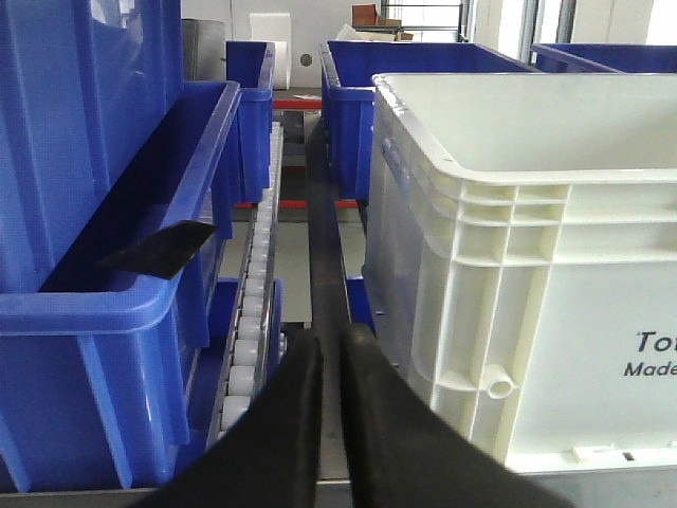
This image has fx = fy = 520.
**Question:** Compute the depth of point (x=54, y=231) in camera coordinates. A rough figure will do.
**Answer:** I'd estimate 31 centimeters.

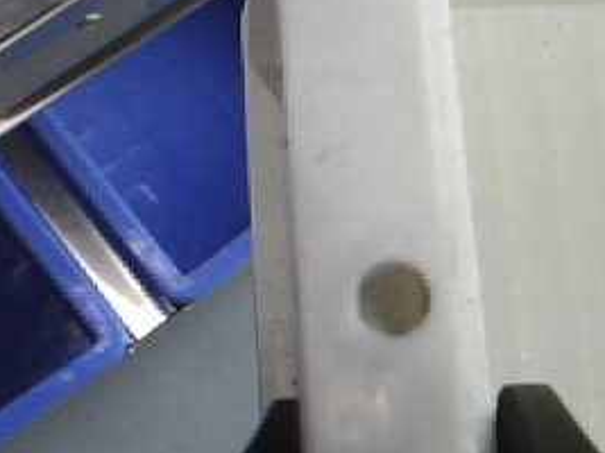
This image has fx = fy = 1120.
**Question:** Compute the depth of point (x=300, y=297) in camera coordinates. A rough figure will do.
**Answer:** I'd estimate 9 centimeters.

